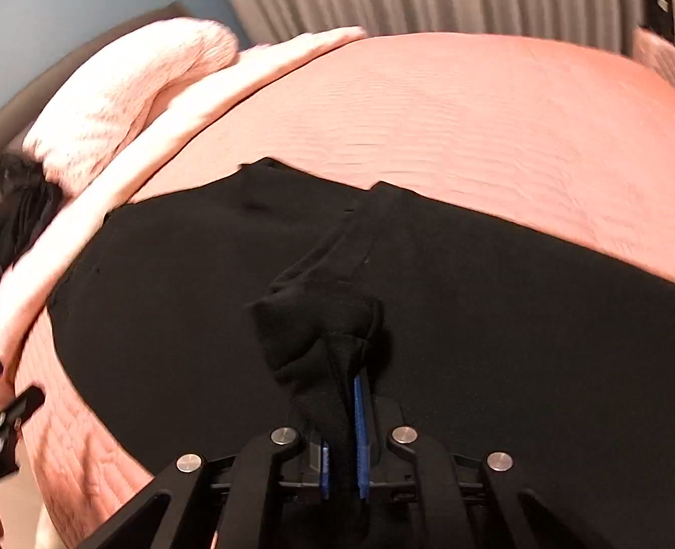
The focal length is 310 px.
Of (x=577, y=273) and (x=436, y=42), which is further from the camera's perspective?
(x=436, y=42)

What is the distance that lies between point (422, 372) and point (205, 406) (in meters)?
0.114

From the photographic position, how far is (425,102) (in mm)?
326

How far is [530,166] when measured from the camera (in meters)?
0.205

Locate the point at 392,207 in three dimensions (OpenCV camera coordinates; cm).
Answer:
(3.6, -4.5, 20.1)

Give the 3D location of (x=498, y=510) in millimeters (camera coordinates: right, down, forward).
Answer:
(35, 50, 45)

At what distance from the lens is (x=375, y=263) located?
174 millimetres

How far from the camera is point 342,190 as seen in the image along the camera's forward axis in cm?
22.5

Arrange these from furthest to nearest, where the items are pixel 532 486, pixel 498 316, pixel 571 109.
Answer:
pixel 571 109, pixel 498 316, pixel 532 486

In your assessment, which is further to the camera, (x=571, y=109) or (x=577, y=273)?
(x=571, y=109)

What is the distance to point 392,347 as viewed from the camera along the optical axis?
14.2cm

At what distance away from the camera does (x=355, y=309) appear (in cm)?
14.1

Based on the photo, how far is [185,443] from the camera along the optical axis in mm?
131

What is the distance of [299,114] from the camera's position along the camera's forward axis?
0.402m

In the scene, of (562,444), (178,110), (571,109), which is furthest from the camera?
(178,110)

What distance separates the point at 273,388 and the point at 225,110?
0.583 meters

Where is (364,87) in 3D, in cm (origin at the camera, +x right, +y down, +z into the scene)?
(4.0, -29.1, 41.5)

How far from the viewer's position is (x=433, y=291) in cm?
15.5

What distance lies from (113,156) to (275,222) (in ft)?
2.138

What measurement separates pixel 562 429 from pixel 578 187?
18.3 centimetres

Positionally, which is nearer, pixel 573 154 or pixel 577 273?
pixel 577 273

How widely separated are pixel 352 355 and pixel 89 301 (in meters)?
0.268

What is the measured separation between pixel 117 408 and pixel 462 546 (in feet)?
0.705
